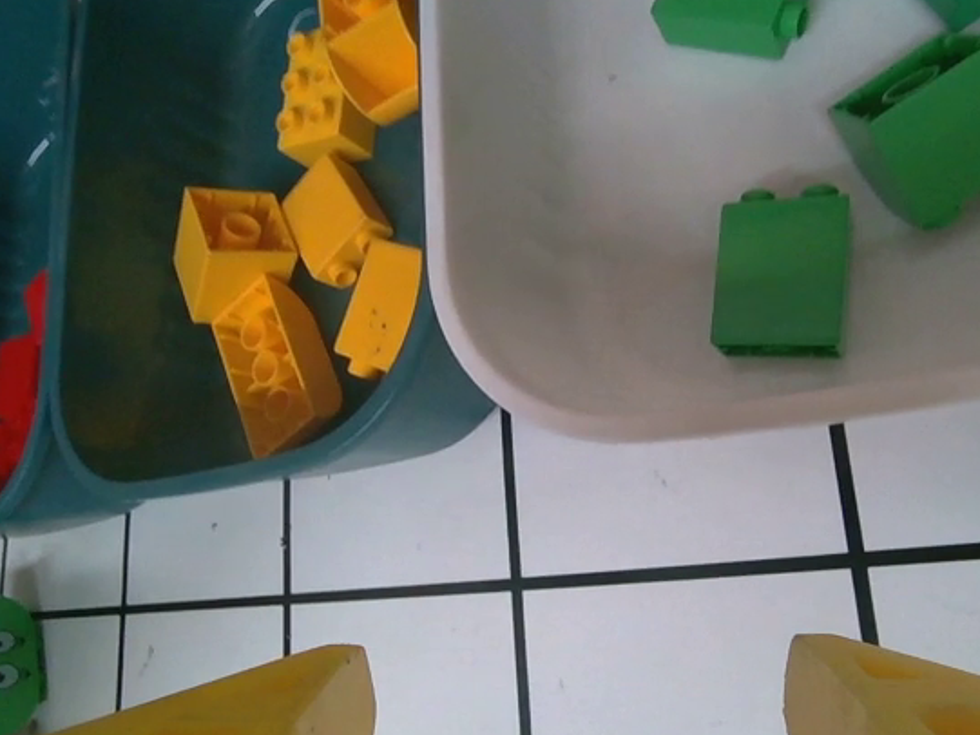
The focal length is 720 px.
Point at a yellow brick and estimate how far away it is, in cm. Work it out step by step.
Position in the image: (236, 239)
Edge pixels: (175, 262), (287, 226)
Size in the image = sqrt((287 - 175)^2 + (262 - 226)^2) = 118 px
Actual size ≈ 4.5 cm
Distance from the camera = focal length * actual size / size in the image = 720 * 4.5 / 118 = 27.5 cm
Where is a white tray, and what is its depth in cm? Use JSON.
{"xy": [589, 145], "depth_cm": 22.5}
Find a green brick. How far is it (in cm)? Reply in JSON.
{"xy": [944, 131], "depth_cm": 16.1}
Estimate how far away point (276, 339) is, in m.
0.26
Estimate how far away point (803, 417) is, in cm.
12.7
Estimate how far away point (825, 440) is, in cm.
18.7
